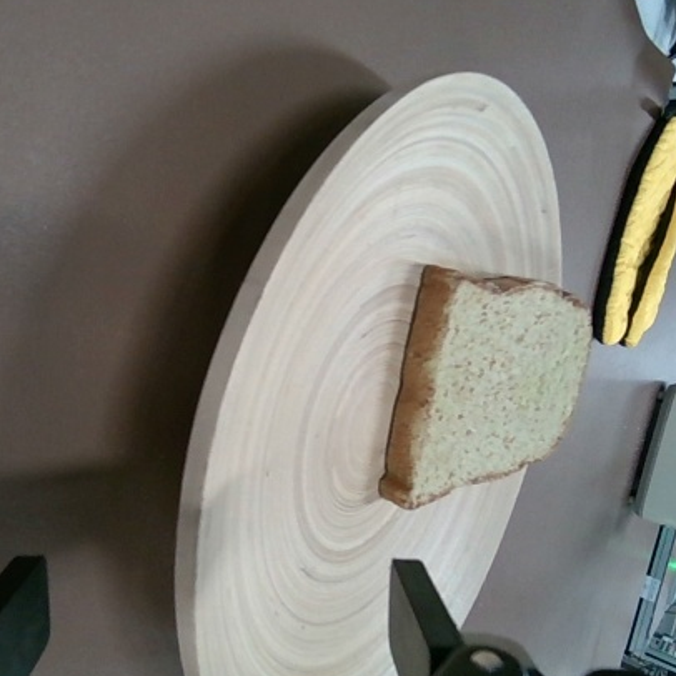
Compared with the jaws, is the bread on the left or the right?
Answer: Right, no doubt.
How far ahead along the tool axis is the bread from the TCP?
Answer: 0.171 m along the approach axis.
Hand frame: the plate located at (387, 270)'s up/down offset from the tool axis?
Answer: Around 0.090 m up, I think.
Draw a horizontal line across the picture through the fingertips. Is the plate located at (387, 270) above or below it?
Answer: The plate located at (387, 270) appears above the fingertips in the picture.
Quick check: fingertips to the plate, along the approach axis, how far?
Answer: Estimated 0.119 m.
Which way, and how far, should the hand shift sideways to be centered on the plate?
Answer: About 0.065 m right.
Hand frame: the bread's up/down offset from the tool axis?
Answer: Looks like 0.032 m up.
